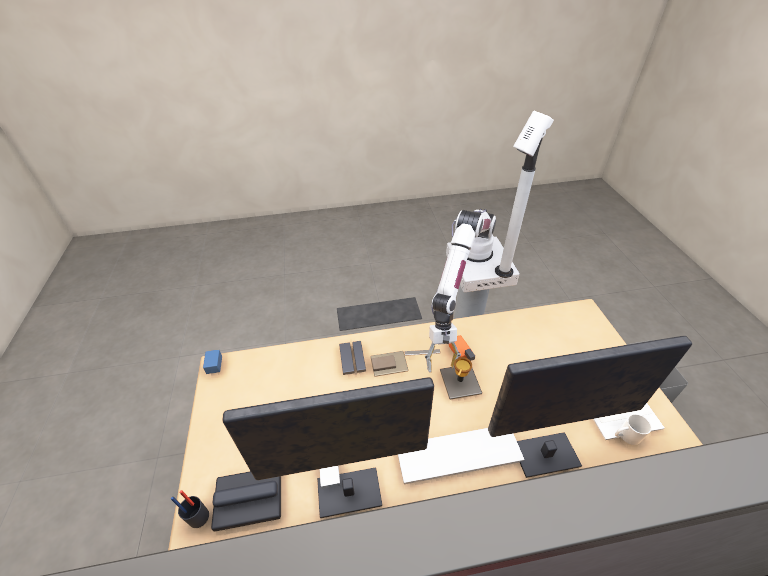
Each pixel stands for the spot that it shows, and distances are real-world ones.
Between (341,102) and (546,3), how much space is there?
1.732m

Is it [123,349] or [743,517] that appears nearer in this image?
[743,517]

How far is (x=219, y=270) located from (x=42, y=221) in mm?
1500

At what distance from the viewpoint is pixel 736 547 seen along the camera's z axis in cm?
111.7

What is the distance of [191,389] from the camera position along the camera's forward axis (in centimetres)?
262.1

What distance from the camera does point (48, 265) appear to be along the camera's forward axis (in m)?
3.428

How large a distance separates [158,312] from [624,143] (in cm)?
436.9

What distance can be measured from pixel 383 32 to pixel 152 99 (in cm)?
181.3

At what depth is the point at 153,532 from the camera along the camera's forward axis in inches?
80.26

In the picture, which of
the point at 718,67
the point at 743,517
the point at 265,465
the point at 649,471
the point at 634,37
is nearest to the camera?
the point at 649,471

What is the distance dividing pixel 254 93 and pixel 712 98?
3428mm

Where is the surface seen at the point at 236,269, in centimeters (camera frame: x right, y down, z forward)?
(-121.4, -15.2, 344.4)

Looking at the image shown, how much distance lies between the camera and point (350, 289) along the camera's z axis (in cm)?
324.8

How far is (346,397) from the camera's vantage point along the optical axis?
3.359ft

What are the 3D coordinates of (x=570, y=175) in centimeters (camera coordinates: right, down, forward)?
(192.5, -116.1, 432.1)

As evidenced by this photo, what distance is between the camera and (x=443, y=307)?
157.5 cm

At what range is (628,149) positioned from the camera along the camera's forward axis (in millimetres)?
3967

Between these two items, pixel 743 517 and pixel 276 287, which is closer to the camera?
pixel 743 517

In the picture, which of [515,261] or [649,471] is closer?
[649,471]

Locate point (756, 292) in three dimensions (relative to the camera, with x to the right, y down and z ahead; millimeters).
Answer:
(2621, 32, 2944)

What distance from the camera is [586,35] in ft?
11.166

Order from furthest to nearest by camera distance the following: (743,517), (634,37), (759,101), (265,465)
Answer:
1. (634,37)
2. (759,101)
3. (265,465)
4. (743,517)

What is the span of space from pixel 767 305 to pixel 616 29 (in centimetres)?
240.9
